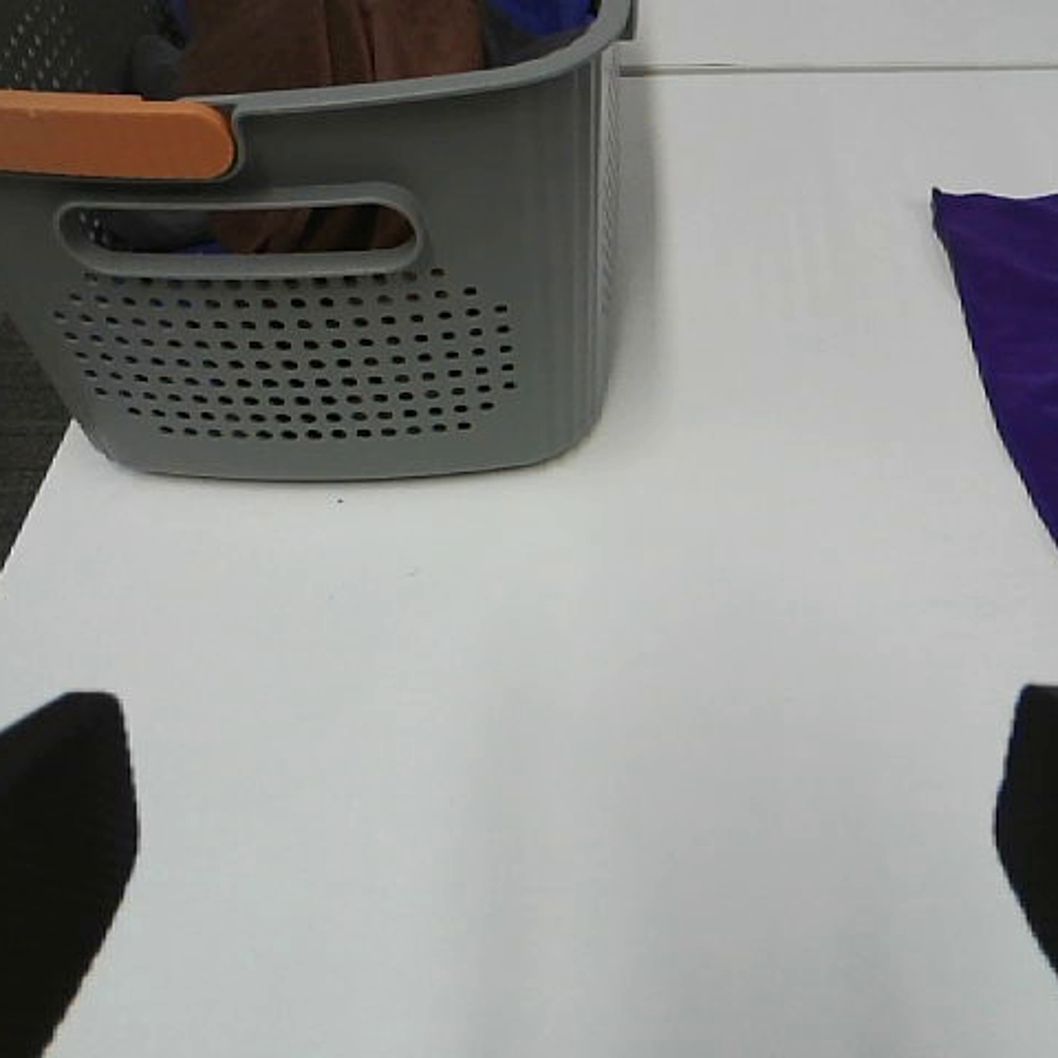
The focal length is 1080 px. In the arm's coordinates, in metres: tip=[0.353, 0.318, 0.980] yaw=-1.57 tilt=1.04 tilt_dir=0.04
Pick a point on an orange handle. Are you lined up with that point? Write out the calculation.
Orange handle: at (60, 133)
Going straight down, the gripper lands: below the image
Error right in the image ≈ -0.158 m
Error up in the image ≈ 0.241 m
Image right, in the arm's axes = (cos(yaw), sin(yaw)) = (cos(-1.57), sin(-1.57)) = (0.001, -1.000)
Image up, in the arm's axes = (-sin(yaw), cos(yaw)) = (1.000, 0.001)
Move = error right * image right + error up * image up = -0.158 * (0.001, -1.000) + 0.241 * (1.000, 0.001) = (0.241, 0.158) m
Target = tip + move = (0.353, 0.318) + (0.241, 0.158) = (0.594, 0.476) m
Length of the move = sqrt(0.241^2 + 0.158^2) = 0.288 m
Lined up (within 0.02 m)? 0.288 >= 0.02, so no
